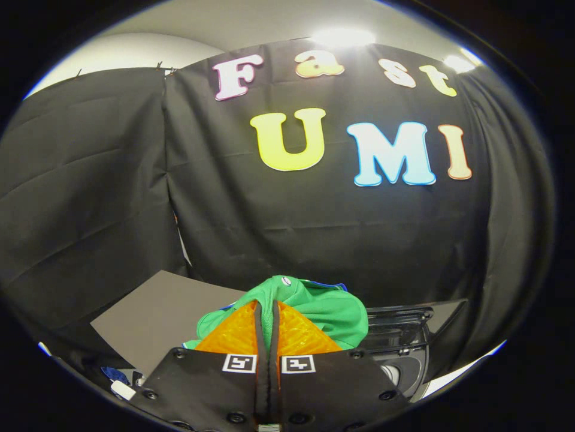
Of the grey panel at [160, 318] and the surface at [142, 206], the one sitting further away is the surface at [142, 206].
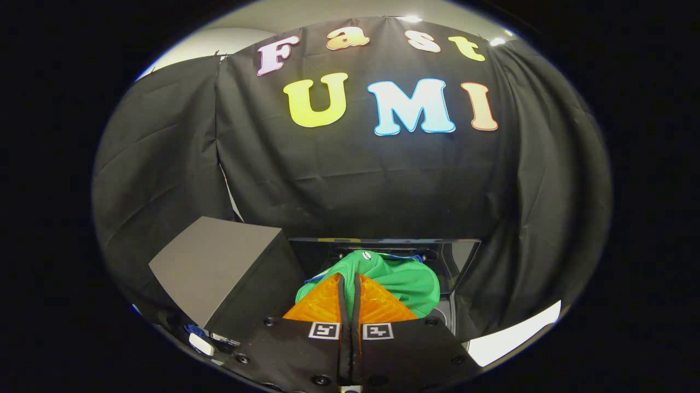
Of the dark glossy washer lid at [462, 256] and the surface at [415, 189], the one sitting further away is the surface at [415, 189].
